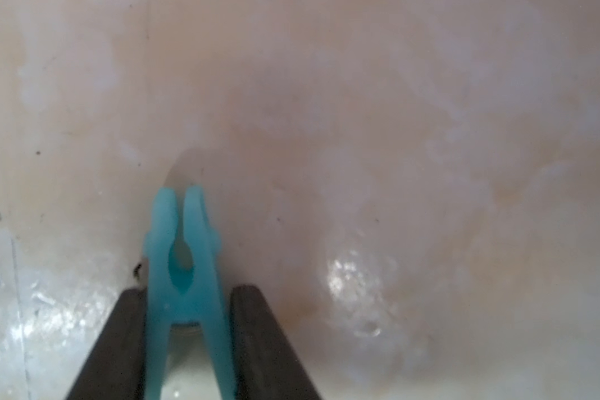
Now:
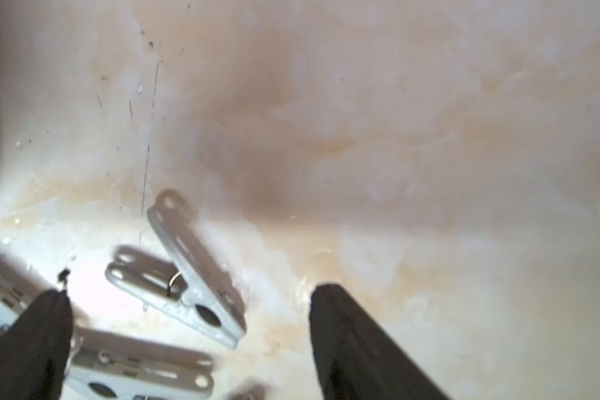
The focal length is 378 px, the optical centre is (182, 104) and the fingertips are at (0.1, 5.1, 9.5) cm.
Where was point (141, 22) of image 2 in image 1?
out of view
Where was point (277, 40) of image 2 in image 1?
[173, 179]
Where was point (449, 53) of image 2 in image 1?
[436, 156]
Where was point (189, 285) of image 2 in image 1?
out of view
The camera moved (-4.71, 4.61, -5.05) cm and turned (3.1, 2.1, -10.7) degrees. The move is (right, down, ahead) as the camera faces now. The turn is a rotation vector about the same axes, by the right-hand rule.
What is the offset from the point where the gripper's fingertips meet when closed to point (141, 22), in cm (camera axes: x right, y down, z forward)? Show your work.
Same point in image 1: out of view, so can't triangulate
Estimated depth ≈ 15.1 cm
Right of the camera ≈ -1.7 cm
Down from the camera ≈ -3.1 cm
Offset = (right, down, depth) − fingertips = (-1.7, -3.1, 15.1) − (0.1, 5.1, 9.5) = (-1.8, -8.2, 5.6) cm
Would the fingertips close on that exact spot? no
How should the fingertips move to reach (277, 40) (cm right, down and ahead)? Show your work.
Same point in image 1: (173, 179)
Lens distortion: small
With the camera's turn undone = (173, 179) rotated by (-3.1, -2.1, 10.7) degrees = (143, 196)
Parallax in y = 196 − 40 = 156 px
Pixels from centre = 196 − 104 = 92 px
Depth = (focal length × move down − pixels from centre × move ahead) / parallax = (378 × 4.61 − 92 × (-5.05)) / 156 = (1742.58 − (-464.6)) / 156 = 2207.18 / 156 = 14.1 cm
Right of the camera ≈ 3.5 cm
Down from the camera ≈ -2.2 cm
Offset = (right, down, depth) − fingertips = (3.5, -2.2, 14.1) − (0.1, 5.1, 9.5) = (3.4, -7.3, 4.6) cm
Would the fingertips close on that exact spot? no
